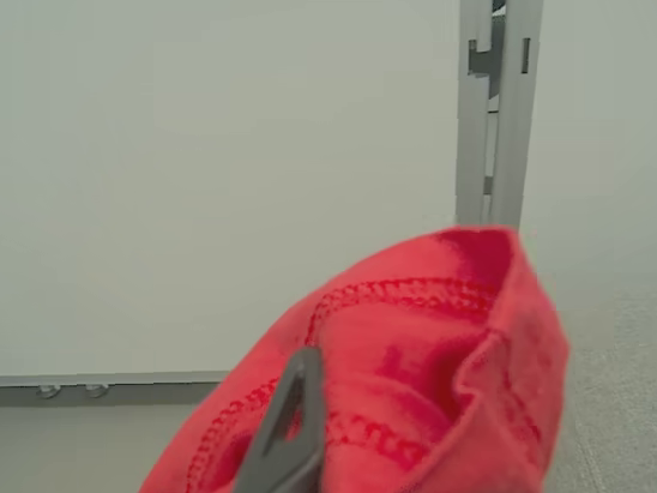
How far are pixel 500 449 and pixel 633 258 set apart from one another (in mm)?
754

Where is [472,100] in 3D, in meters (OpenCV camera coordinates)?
(0.161, -0.162, 0.691)

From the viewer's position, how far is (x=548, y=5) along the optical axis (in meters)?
0.64

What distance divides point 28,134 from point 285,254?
354 millimetres

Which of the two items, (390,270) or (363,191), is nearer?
(390,270)

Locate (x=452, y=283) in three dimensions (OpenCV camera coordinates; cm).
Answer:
(2.3, 0.7, 11.2)

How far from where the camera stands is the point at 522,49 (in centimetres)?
66.6

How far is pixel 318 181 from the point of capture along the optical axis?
0.74 m

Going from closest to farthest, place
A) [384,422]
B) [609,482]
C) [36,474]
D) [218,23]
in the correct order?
[384,422] < [609,482] < [218,23] < [36,474]

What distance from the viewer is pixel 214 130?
2.361 ft

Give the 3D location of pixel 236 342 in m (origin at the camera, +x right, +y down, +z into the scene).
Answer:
(-0.133, 0.140, 0.842)

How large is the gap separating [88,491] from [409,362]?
0.82m

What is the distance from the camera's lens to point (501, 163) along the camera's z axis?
716 millimetres

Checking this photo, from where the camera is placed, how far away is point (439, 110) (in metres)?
0.70

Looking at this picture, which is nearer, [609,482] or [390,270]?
[390,270]

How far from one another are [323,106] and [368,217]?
146 millimetres

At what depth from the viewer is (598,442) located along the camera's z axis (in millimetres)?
344

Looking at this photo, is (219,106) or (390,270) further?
(219,106)

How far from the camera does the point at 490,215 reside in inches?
29.11

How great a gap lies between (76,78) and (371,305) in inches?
27.48

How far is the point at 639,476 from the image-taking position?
1.018 feet

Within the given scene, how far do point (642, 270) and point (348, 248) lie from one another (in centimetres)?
36.8

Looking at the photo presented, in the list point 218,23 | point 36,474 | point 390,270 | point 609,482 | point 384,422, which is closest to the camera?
point 384,422
